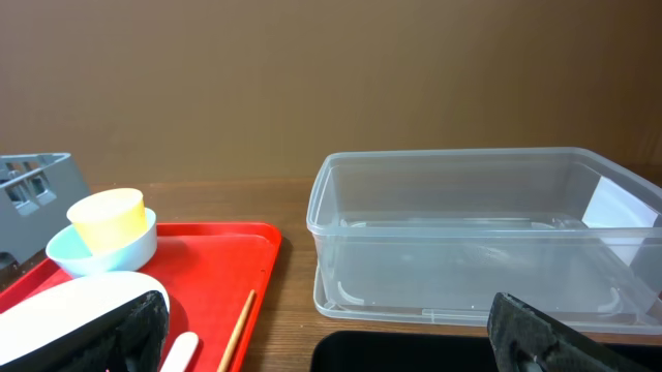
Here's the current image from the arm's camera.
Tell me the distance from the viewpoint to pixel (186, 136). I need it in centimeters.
62.1
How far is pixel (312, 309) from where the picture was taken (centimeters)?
34.2
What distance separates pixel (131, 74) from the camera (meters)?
0.576
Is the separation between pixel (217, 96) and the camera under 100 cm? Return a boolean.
true
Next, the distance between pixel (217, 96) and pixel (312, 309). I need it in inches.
16.1
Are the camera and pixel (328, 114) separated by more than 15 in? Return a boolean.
true
